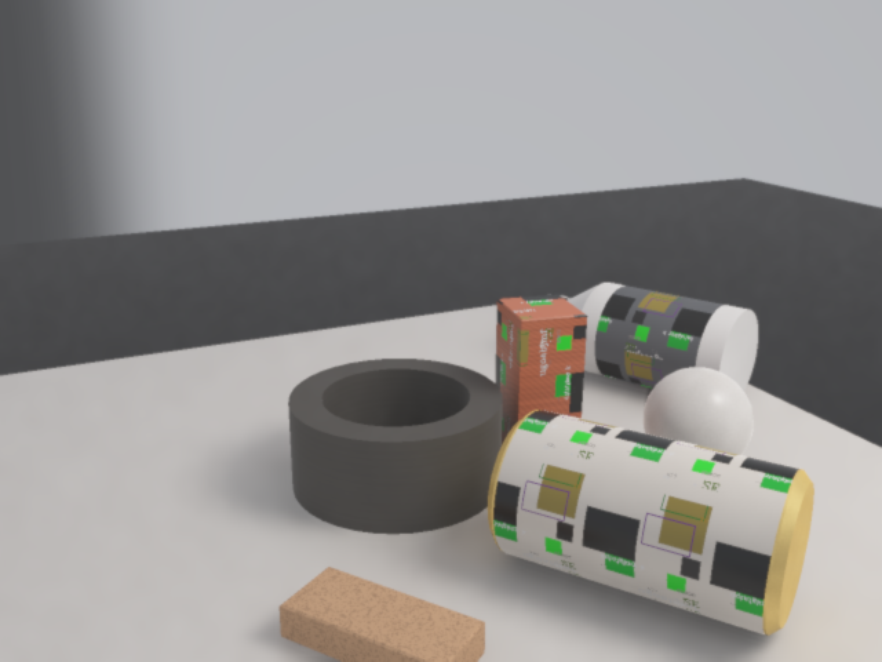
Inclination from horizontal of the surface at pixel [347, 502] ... 90°
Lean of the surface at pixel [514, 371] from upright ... 0°
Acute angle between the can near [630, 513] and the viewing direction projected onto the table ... 59°
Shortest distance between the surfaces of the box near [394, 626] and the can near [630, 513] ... 4.7 centimeters
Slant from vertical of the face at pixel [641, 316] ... 45°
